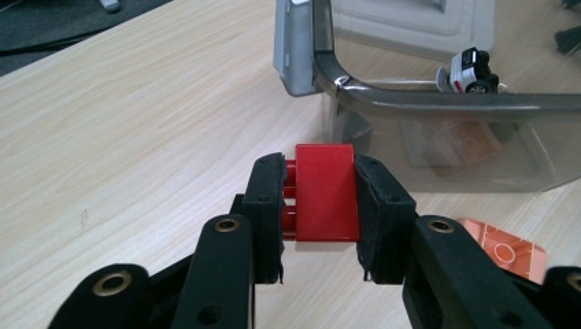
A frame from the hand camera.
When point (302, 73) and point (278, 291) are compared by camera distance, the farther is point (278, 291).
The Euclidean distance from point (302, 73) to point (200, 152) measures 137 millimetres.
Along the camera's viewing axis, point (321, 122) is 287 millimetres out.
The depth of point (532, 261) is 201 millimetres.
